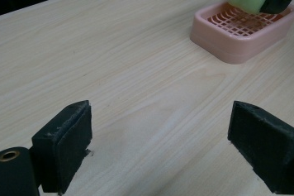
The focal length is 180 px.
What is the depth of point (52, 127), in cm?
7.0
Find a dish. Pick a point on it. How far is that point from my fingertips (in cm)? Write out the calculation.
Where the fingertips would meet: pixel (159, 111), depth ≈ 11.4 cm
Dish: pixel (237, 45), depth ≈ 20.3 cm
Forward = object depth - fingertip depth = 20.3 - 11.4 = 8.9 cm
Right of the fingertips ≈ 9.6 cm
Down from the fingertips ≈ -6.8 cm
Total distance = sqrt(forward^2 + right^2 + down^2) = sqrt(8.9^2 + 9.6^2 + (-6.8)^2) = 14.8 cm
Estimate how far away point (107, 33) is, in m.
0.27
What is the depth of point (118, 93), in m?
0.20
